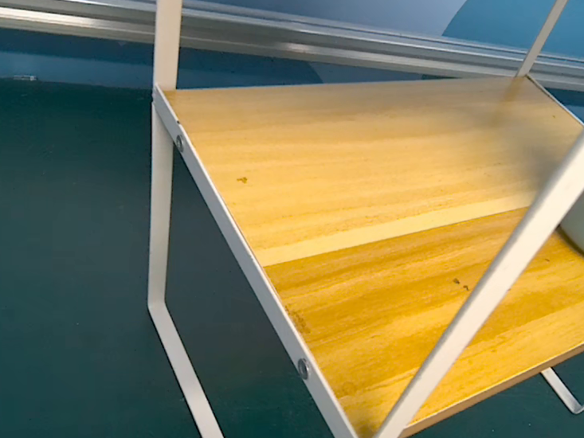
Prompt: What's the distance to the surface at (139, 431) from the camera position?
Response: Around 12.3 inches.

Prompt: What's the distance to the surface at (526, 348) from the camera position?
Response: Around 8.3 inches.

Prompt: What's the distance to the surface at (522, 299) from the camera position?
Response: Around 9.1 inches.

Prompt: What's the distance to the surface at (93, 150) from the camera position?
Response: Around 18.4 inches.

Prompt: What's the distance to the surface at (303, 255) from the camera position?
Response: Around 8.7 inches.

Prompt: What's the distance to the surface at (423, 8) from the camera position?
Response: Around 24.5 inches.

